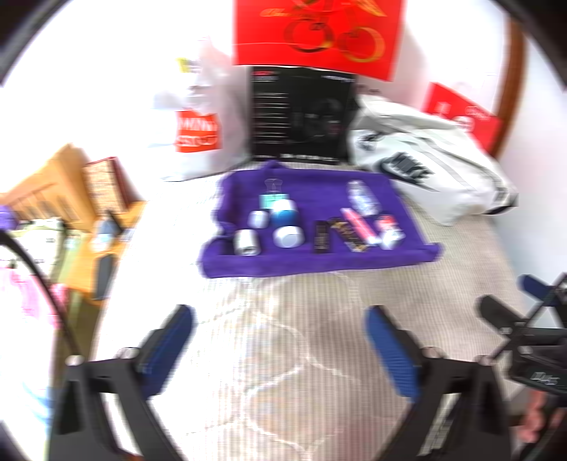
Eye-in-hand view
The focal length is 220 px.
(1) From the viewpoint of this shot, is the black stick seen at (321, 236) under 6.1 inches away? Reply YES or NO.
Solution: NO.
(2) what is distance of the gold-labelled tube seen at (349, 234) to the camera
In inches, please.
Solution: That's 13.6 inches.
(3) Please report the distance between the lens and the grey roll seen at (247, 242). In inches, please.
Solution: The depth is 12.2 inches.
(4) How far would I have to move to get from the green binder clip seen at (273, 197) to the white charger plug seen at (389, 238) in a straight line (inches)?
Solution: Close to 8.4 inches.
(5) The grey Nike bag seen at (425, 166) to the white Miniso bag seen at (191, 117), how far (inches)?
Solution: About 18.1 inches apart.
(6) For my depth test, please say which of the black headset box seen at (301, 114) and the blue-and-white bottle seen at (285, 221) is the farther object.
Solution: The farther one is the black headset box.
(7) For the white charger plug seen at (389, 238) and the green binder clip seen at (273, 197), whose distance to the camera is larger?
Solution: The green binder clip.
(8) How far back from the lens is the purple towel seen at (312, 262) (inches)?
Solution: Depth: 11.6 inches.
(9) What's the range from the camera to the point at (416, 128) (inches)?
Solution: 13.8 inches or so.
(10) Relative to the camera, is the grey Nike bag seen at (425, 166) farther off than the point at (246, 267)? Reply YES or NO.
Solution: YES.
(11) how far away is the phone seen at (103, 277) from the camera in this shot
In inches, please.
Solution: Roughly 18.5 inches from the viewpoint.
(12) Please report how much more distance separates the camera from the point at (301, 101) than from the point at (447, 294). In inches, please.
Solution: 3.0 inches behind.
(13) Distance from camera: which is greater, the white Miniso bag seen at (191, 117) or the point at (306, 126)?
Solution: The point at (306, 126) lies farther out.
